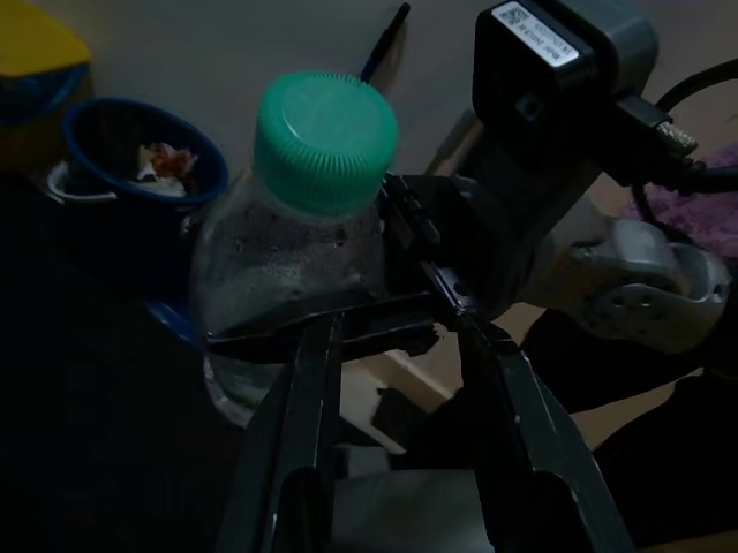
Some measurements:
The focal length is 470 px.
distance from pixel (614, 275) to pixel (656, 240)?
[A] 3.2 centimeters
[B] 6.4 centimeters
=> A
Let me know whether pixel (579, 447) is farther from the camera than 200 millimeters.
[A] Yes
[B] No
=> B
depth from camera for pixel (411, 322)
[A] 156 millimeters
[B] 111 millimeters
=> A
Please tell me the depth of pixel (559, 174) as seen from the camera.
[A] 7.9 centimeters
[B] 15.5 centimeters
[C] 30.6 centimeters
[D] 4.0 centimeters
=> B
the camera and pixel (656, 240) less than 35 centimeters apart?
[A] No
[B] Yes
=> B
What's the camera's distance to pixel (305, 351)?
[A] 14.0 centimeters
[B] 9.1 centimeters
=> B
